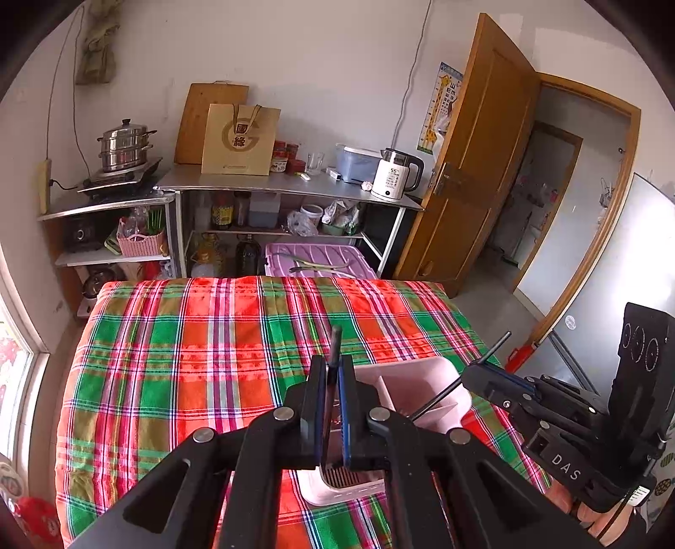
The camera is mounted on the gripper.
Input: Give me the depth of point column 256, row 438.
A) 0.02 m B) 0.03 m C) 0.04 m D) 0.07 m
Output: D
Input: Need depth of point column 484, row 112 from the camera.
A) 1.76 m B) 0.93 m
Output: B
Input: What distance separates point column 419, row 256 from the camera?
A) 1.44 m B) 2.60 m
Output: A
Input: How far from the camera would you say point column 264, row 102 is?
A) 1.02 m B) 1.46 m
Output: A
